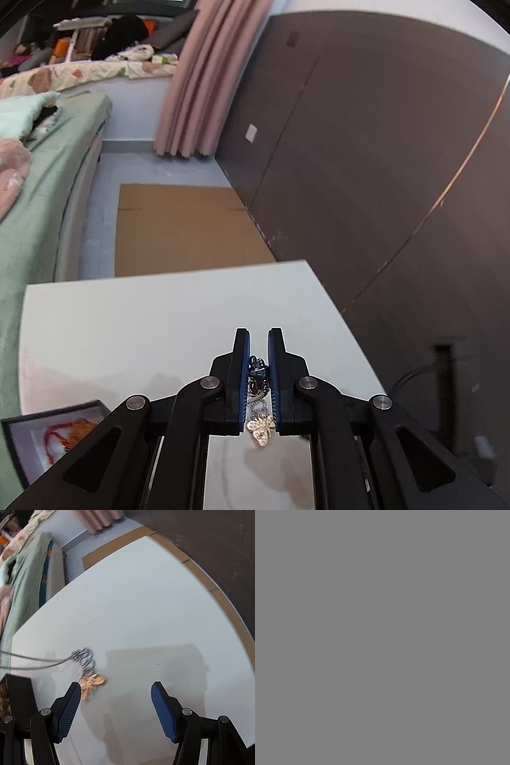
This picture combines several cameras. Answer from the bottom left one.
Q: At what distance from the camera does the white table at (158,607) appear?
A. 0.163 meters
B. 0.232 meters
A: A.
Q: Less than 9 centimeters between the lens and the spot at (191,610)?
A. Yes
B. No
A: B.
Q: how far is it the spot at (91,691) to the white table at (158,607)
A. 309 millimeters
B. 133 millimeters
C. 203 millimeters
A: B.
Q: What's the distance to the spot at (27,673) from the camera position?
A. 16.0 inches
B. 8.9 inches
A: B.
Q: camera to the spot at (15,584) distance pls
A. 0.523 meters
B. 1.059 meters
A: A.
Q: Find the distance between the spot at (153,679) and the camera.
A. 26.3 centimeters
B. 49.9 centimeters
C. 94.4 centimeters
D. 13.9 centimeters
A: D.
